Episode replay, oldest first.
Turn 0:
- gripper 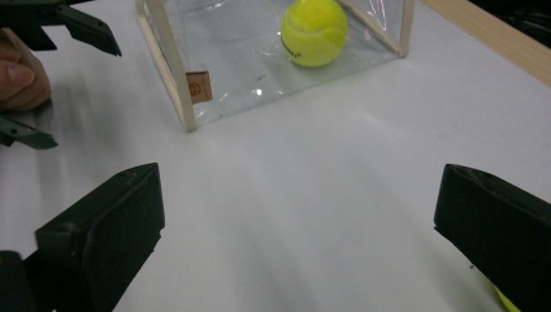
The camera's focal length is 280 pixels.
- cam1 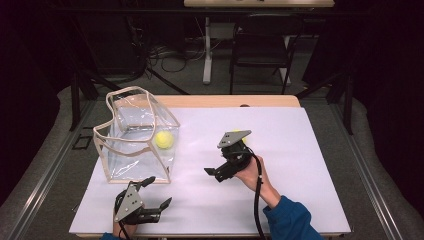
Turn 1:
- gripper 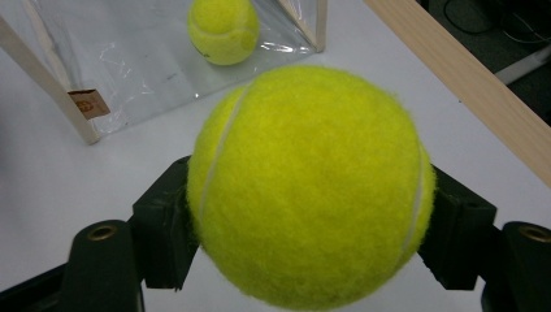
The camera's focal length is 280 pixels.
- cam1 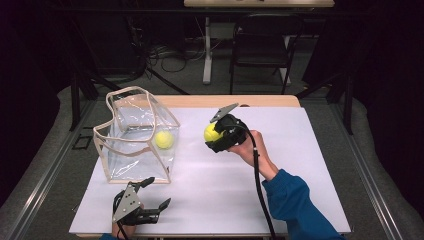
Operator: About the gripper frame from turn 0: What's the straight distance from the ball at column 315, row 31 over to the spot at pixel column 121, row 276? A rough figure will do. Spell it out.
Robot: twenty-five centimetres
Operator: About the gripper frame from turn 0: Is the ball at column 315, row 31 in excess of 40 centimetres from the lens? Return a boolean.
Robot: false
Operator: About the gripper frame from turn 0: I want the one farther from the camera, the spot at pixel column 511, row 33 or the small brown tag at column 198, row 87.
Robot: the spot at pixel column 511, row 33
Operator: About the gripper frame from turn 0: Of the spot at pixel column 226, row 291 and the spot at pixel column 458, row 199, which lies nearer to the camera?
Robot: the spot at pixel column 458, row 199
